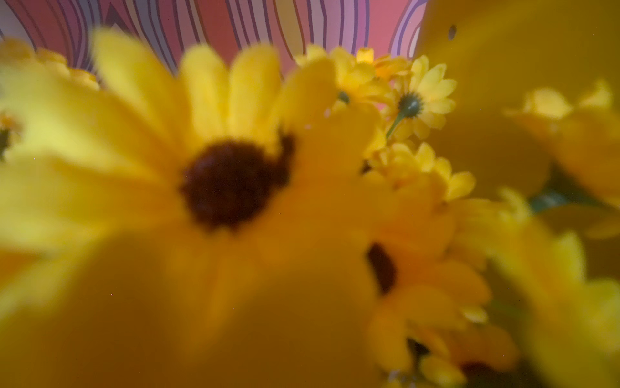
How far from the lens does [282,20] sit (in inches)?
11.98

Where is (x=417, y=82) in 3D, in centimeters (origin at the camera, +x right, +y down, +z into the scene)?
(7.1, -6.3, 13.1)

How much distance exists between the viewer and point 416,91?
13.0 cm

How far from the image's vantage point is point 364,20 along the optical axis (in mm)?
304

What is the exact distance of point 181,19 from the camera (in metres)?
0.301

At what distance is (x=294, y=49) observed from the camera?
331 millimetres

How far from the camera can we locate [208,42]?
321 mm

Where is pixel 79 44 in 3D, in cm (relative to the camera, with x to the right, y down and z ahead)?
(-32.3, -20.5, 31.8)

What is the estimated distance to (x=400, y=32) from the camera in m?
0.313

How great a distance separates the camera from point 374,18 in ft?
0.992

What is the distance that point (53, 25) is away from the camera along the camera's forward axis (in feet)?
0.987
